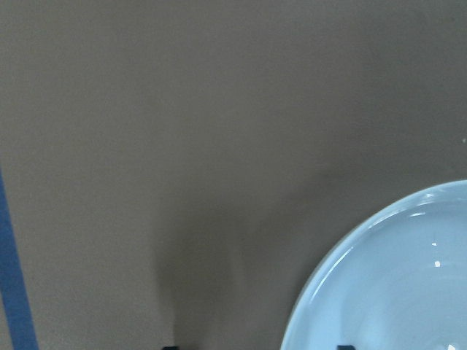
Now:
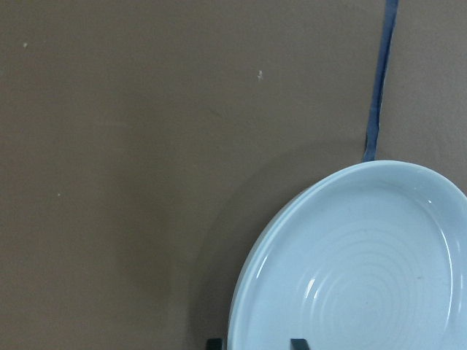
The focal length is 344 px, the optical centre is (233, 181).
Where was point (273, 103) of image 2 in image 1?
out of view
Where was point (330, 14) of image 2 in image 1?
out of view
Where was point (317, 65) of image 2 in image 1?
out of view
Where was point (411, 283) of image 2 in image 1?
out of view
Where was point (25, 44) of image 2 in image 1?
[462, 139]
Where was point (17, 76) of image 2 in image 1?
[463, 166]
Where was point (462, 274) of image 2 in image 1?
out of view
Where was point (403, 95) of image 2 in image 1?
out of view
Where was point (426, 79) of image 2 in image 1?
out of view
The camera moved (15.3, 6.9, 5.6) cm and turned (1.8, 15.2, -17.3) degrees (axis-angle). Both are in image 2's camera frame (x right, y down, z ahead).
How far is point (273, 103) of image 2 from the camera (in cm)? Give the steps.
Match in image 1: out of view, so can't triangulate
Depth by eye ≈ 18.6 cm
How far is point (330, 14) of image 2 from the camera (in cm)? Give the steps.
Match in image 1: out of view, so can't triangulate
Depth by eye ≈ 19.5 cm
